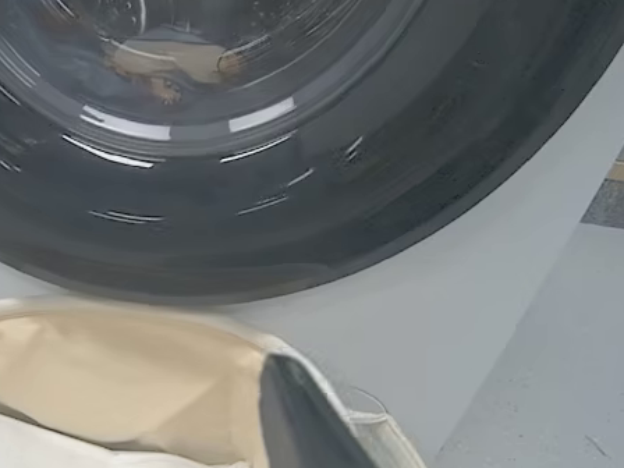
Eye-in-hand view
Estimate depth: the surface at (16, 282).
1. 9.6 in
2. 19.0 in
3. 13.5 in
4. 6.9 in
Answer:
2
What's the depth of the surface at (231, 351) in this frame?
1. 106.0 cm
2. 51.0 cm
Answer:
2
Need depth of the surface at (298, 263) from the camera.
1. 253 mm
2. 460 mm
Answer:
2
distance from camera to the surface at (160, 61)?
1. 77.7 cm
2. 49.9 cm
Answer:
2
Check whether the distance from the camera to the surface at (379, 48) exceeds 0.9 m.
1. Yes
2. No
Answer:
2
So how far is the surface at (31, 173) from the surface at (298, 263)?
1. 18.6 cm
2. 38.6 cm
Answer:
1
